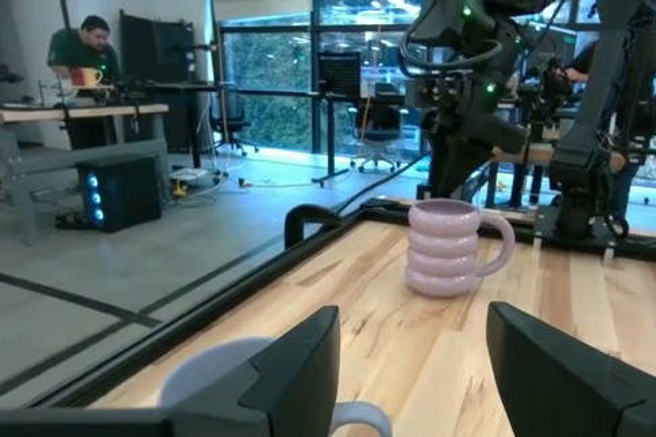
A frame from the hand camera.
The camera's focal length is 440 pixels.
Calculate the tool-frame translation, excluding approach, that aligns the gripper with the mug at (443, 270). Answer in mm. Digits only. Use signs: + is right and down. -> 74, 149
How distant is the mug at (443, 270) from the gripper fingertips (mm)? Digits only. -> 418
